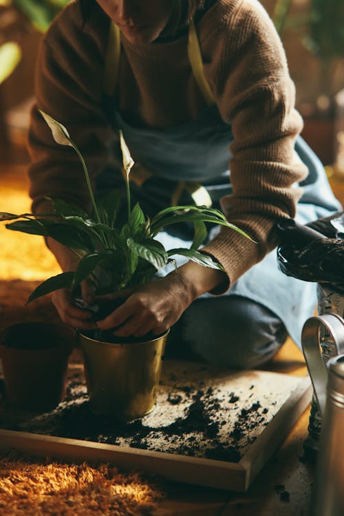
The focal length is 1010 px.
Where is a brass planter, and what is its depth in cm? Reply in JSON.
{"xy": [122, 375], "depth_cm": 158.3}
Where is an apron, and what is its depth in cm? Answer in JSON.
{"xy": [212, 171], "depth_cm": 194.5}
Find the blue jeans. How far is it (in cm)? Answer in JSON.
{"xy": [228, 332], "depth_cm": 181.3}
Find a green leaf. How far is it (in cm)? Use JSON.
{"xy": [195, 219], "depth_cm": 152.6}
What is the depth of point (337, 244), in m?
1.503
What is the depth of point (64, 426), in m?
1.612
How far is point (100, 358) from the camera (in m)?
1.577
